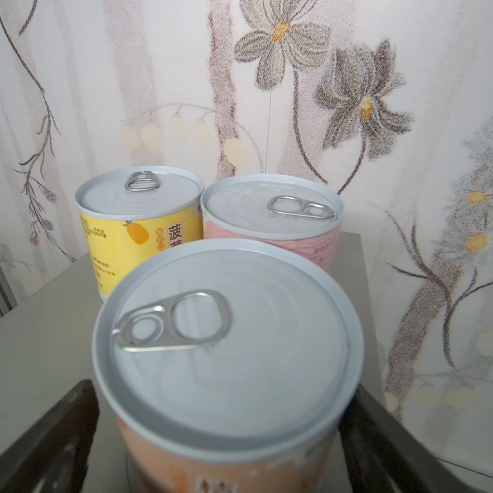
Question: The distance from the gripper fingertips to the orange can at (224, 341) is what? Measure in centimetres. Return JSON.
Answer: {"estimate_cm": 3.0}

